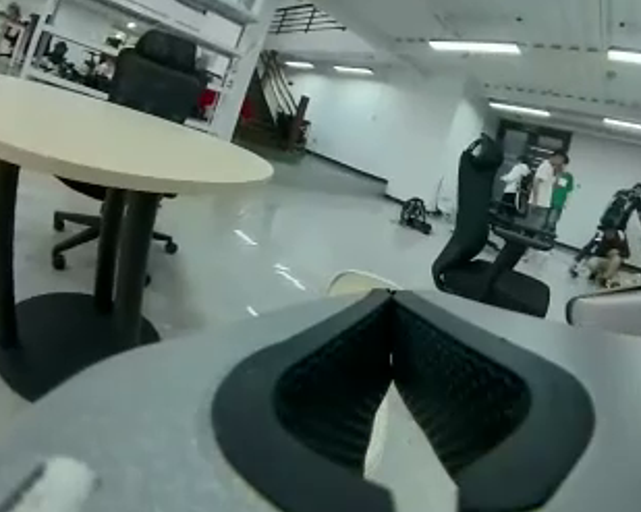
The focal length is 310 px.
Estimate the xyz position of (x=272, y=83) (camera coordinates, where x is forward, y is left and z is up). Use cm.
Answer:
(554.3, 105.6, 327.2)

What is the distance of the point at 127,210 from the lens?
2.381 feet

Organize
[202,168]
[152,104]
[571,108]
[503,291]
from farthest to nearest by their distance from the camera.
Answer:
[571,108] > [152,104] > [503,291] > [202,168]

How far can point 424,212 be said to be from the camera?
4.072 meters

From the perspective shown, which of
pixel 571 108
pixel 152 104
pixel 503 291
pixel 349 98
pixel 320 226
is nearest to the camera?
pixel 503 291

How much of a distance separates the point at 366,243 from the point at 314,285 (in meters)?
1.160

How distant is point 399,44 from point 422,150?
1.830 metres

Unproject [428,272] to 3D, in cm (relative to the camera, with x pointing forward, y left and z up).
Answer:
(268.1, -91.1, -17.4)

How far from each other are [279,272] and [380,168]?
381.7cm

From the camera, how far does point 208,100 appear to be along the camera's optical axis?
3616 mm

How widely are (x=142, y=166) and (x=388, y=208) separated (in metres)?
4.686

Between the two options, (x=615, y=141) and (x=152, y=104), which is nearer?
(x=152, y=104)

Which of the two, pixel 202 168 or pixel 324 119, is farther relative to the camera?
pixel 324 119

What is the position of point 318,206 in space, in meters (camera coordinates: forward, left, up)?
(3.871, 0.034, 0.597)

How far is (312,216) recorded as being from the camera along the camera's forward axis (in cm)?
339.2

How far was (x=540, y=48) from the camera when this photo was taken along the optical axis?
2.683 meters

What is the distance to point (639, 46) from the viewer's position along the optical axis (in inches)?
66.80

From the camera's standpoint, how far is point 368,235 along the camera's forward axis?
3.311 m

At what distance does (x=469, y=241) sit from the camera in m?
1.383

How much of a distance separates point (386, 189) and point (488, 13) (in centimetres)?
330.1

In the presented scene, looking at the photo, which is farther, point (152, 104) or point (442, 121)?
point (442, 121)

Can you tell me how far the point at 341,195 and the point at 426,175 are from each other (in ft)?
4.706

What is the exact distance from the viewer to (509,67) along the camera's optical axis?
11.846 feet
